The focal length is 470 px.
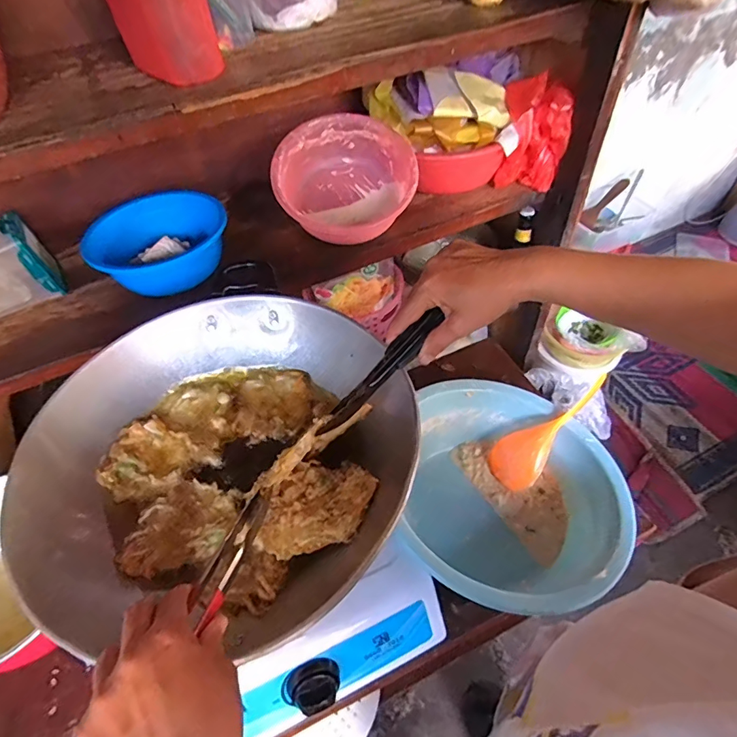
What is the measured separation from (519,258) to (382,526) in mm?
273

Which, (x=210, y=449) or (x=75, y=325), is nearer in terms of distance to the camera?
(x=210, y=449)

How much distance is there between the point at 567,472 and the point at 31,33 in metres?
0.977

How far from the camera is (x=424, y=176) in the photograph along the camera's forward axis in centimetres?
87.0

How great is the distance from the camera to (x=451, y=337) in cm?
40.0

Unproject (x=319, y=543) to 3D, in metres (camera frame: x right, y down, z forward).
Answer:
(-0.045, 0.159, 0.424)

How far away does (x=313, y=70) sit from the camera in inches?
23.00

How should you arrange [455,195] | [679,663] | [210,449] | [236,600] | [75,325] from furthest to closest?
[455,195] > [75,325] > [210,449] > [236,600] > [679,663]

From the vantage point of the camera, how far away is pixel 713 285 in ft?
1.050

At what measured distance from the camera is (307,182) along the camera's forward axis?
85.2 cm

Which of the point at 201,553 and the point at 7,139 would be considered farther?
the point at 7,139

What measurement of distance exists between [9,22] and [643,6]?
886 mm

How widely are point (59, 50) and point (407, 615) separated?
0.879 metres

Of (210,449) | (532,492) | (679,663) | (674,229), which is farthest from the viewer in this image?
(674,229)

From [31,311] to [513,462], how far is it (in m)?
0.788

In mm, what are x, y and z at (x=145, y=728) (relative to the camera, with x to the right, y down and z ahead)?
(-112, 181, 234)

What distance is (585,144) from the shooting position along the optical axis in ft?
2.570

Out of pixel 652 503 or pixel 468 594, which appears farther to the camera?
pixel 652 503

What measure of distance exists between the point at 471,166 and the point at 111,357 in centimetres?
67.0

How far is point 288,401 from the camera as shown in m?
0.551

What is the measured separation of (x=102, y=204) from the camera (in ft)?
2.912

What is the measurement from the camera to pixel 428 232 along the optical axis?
84.2cm

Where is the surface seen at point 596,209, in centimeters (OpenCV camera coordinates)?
(73.6, -51.4, 150.6)
